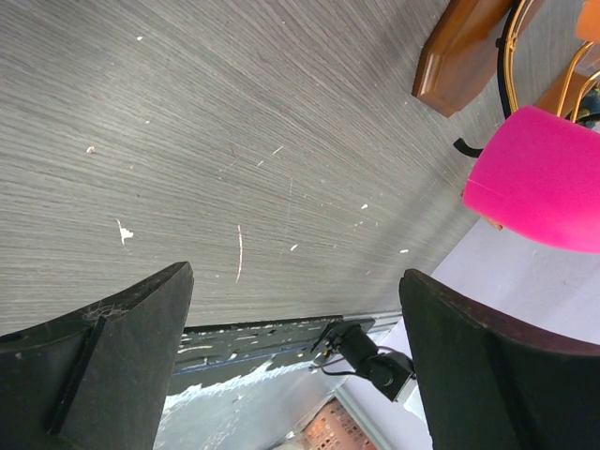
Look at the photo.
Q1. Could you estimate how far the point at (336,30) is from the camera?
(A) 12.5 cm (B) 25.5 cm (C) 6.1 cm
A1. B

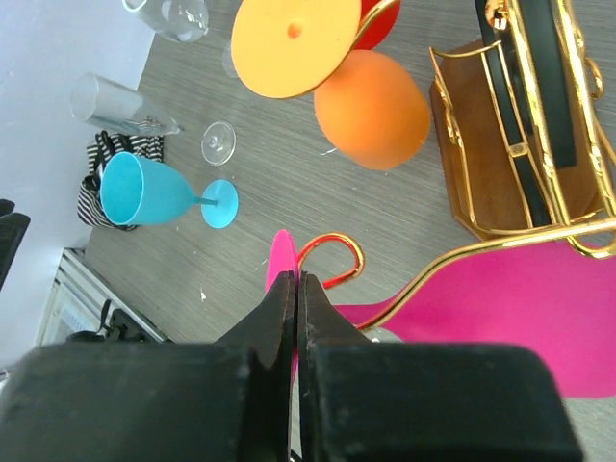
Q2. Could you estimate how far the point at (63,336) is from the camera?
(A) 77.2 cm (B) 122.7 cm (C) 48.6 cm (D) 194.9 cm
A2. A

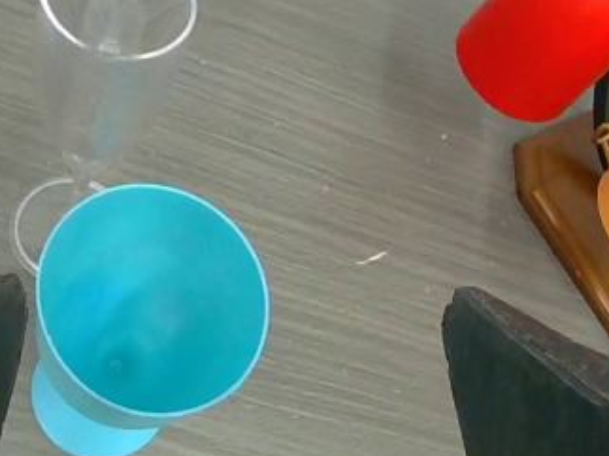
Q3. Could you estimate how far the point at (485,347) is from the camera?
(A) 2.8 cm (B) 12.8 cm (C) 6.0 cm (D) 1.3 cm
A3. B

